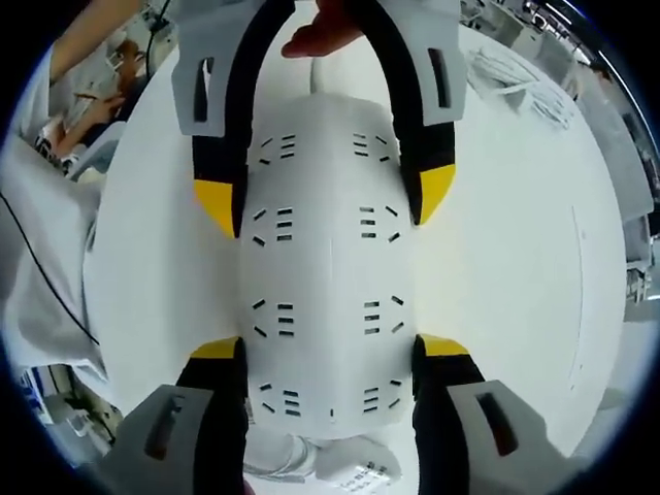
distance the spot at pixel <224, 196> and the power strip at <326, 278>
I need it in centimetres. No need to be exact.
About 6 cm apart.
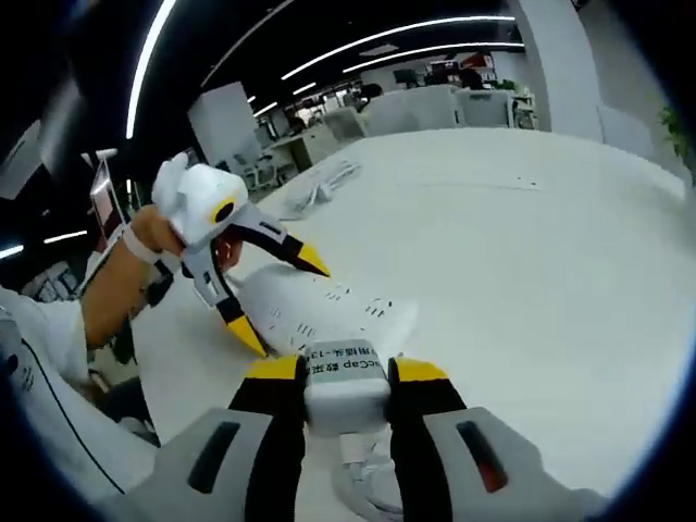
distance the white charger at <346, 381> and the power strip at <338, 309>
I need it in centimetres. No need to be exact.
About 11 cm apart.
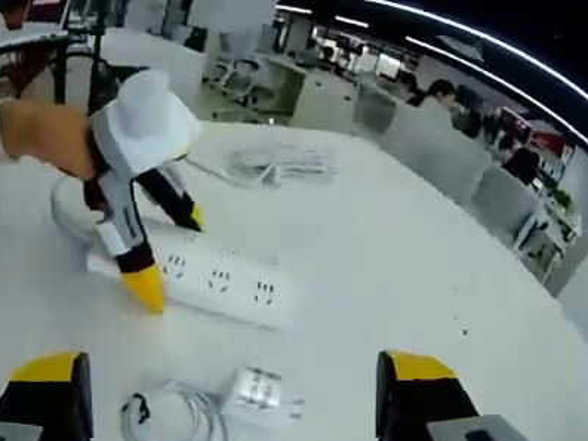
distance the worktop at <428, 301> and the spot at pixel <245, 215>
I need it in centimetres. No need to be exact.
About 31 cm apart.
